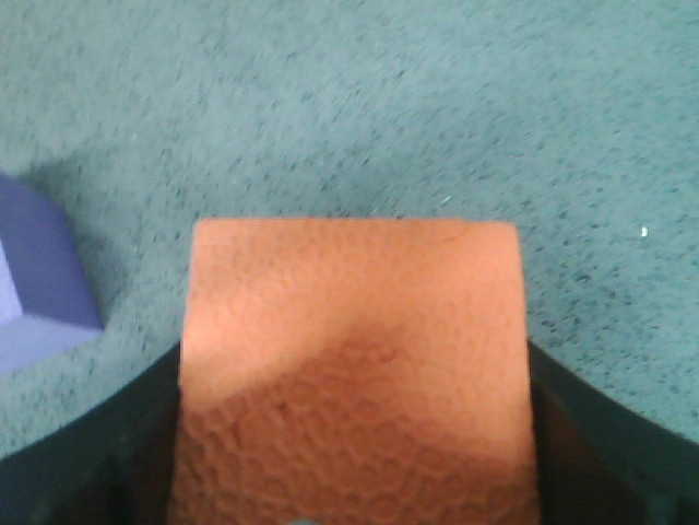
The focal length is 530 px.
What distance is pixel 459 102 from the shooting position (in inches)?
9.59

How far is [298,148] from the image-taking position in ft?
0.770

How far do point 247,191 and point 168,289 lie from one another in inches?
2.01

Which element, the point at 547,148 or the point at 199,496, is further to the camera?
the point at 547,148

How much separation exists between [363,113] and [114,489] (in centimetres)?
19.6

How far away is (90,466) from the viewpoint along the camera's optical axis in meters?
0.066

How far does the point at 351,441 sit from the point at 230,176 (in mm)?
165

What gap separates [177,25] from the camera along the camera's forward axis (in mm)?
248

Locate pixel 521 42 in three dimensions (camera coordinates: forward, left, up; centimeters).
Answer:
(25.3, -8.0, 9.2)

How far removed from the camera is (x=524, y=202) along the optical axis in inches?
9.14

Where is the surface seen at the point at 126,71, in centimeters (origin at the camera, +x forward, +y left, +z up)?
(24.0, 10.0, 7.4)

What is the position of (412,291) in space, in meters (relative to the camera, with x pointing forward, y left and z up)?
(0.091, -0.011, -0.009)

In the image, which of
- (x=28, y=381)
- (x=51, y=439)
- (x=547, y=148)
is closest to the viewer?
(x=51, y=439)

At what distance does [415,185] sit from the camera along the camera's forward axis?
0.232 meters

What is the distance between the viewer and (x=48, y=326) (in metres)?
0.173

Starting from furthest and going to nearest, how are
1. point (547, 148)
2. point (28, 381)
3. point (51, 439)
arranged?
point (547, 148) > point (28, 381) > point (51, 439)

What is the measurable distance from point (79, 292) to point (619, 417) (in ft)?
0.608

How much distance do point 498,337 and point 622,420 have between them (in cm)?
2.1

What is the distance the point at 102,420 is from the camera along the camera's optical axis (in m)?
0.077

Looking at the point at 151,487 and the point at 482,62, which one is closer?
the point at 151,487

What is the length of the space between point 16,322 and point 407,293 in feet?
0.409

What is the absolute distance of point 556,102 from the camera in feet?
0.805

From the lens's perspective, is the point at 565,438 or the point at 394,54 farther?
the point at 394,54
